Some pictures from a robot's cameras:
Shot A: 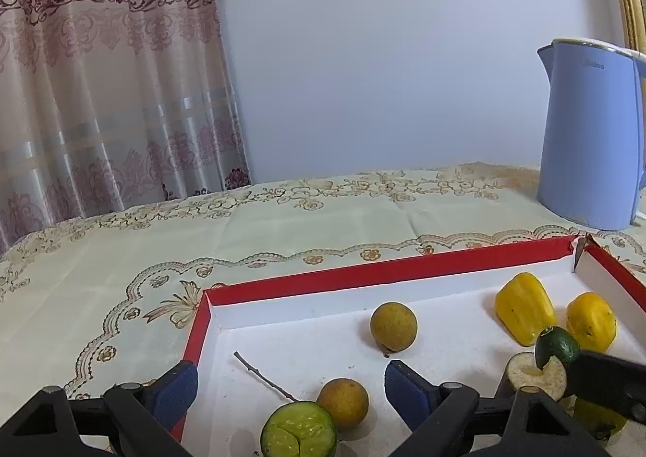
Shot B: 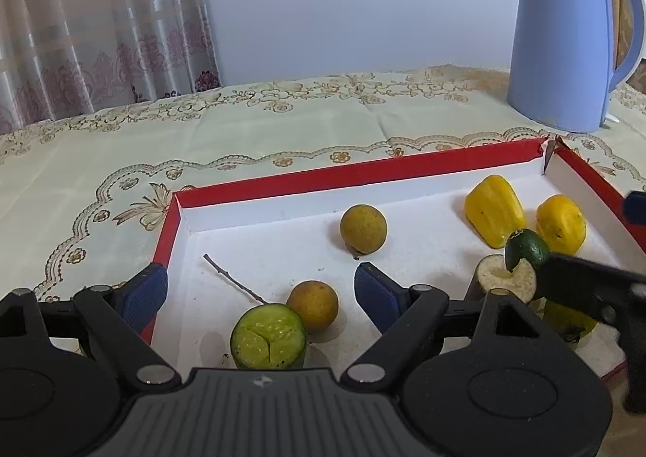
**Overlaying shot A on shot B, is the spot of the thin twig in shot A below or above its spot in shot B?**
below

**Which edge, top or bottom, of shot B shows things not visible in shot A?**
bottom

